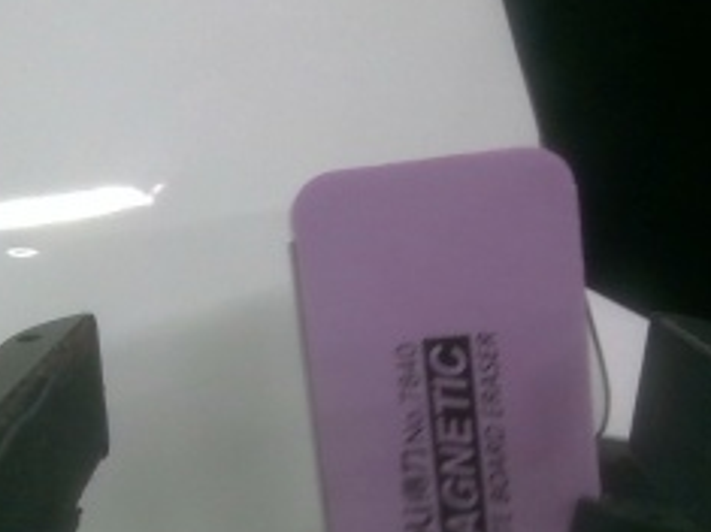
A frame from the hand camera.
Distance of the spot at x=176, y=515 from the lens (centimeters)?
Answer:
16.5 cm.
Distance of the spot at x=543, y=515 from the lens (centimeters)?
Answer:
11.7 cm.
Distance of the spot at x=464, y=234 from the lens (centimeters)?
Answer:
11.4 cm.
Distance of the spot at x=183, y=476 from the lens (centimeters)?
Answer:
16.8 cm.
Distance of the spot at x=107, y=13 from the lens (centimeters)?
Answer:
18.8 cm.
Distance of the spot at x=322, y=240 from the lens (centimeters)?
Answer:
11.2 cm.
